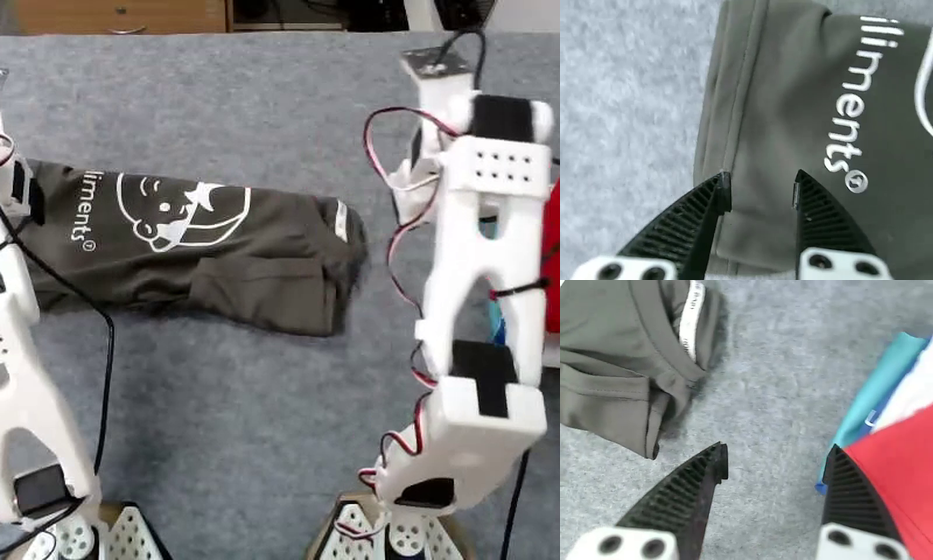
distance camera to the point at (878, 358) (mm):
215
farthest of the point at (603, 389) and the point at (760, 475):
point at (760, 475)
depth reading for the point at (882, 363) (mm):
209
